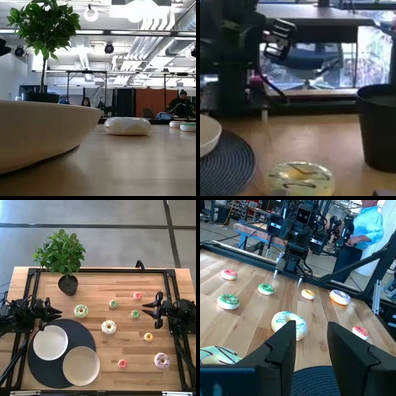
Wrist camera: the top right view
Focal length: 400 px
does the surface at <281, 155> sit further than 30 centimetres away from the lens yes
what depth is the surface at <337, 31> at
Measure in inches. Maybe 43.3 inches.
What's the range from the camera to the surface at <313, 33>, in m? Estimated at 1.084 metres.
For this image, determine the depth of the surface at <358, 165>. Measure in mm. Close to 560 millimetres.
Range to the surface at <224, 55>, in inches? About 28.4 inches from the camera.
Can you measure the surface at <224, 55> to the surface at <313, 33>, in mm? Estimated: 413 millimetres.
